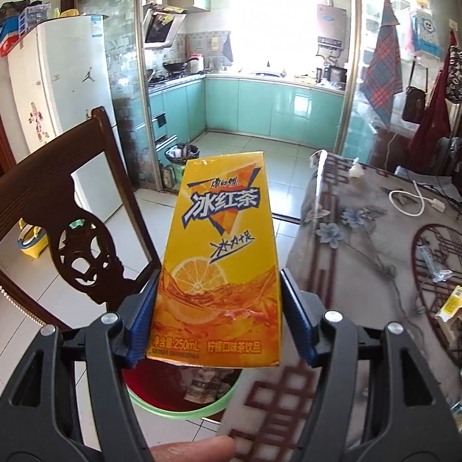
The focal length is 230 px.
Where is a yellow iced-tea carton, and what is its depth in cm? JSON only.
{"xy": [220, 250], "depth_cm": 10.4}
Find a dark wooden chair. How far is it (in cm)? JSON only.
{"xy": [52, 203], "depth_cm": 34.0}
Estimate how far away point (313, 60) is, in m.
2.115
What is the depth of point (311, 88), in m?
2.013
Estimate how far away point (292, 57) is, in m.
2.203
